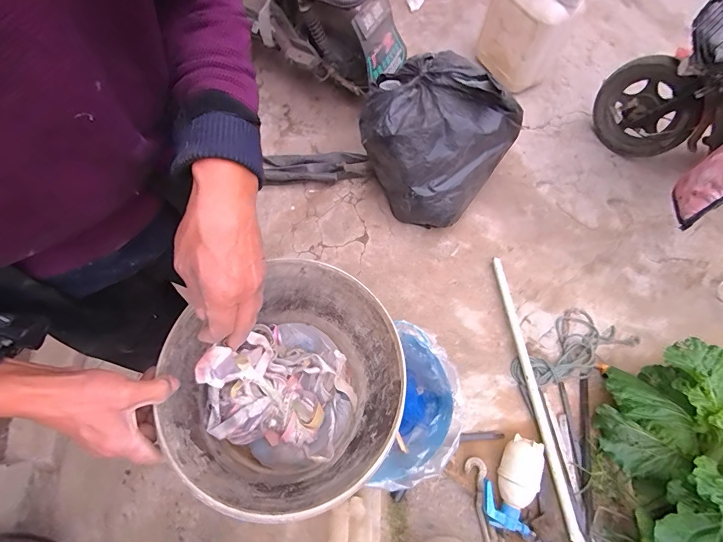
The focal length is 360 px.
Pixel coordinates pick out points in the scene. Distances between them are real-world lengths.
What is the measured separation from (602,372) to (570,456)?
0.30 m

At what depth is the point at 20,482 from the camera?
0.96 metres

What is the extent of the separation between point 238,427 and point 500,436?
0.93m

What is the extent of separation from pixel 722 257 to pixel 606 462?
981mm

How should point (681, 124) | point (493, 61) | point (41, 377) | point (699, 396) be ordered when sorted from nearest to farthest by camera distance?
1. point (41, 377)
2. point (699, 396)
3. point (681, 124)
4. point (493, 61)

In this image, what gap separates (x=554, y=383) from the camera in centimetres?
121.0

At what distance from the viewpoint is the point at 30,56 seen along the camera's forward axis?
0.21 meters

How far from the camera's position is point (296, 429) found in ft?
1.93

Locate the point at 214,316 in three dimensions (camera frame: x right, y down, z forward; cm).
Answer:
(-13.4, 4.2, 32.9)

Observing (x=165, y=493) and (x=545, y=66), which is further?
(x=545, y=66)

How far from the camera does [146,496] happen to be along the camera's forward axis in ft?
3.53

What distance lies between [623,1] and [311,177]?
7.002 feet

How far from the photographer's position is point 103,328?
0.57 m

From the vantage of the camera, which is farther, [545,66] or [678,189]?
[545,66]

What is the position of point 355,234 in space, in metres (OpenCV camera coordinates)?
(-0.024, -0.146, 1.454)

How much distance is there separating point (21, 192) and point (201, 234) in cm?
11.6

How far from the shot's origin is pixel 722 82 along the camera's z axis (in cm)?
113.9

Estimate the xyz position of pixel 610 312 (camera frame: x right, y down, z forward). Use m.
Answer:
(0.916, 0.153, 1.327)

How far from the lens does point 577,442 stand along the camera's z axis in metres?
1.13

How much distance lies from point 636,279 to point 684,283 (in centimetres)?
17.7

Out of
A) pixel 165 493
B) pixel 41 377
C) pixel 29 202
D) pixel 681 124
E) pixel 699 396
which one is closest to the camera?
pixel 29 202

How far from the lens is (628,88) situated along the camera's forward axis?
1516mm

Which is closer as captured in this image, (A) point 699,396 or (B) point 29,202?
(B) point 29,202
